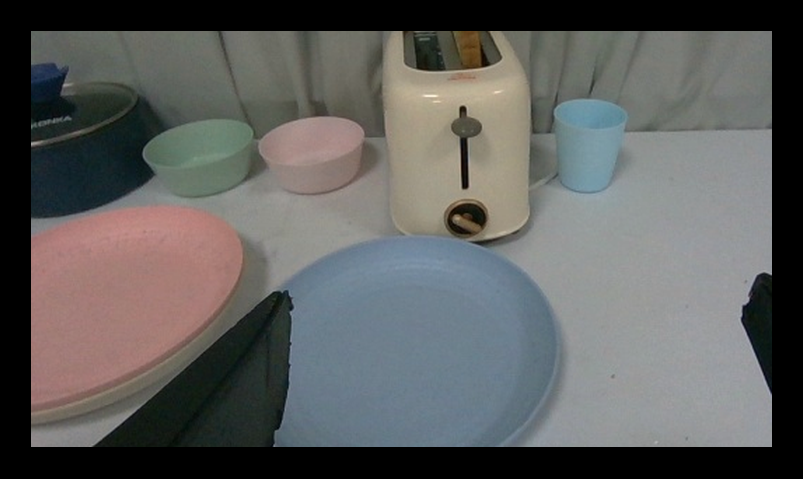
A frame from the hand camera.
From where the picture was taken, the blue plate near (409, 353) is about 16.3 in away.
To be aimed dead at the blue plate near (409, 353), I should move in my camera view down.
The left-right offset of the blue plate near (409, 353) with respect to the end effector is 1.5 in to the left.
